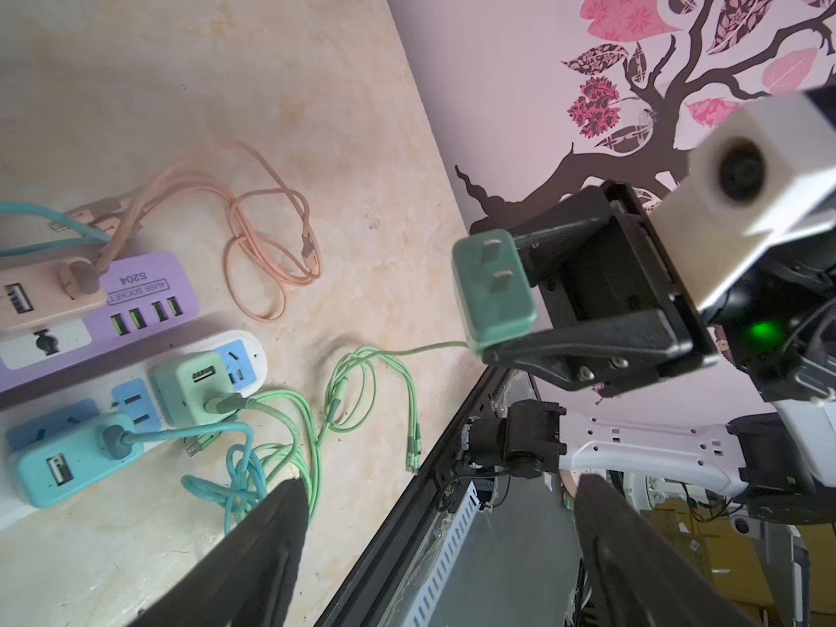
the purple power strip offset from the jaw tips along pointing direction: 6 in
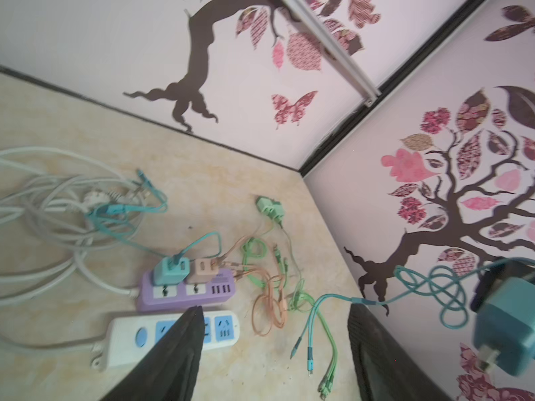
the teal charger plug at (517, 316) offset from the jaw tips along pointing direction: 1 in
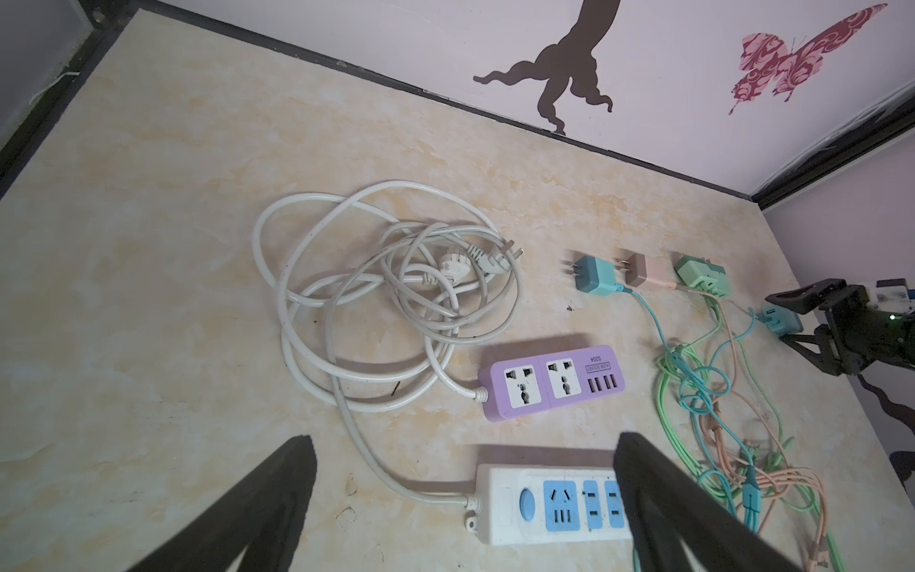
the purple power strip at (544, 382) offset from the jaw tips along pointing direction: 7 in
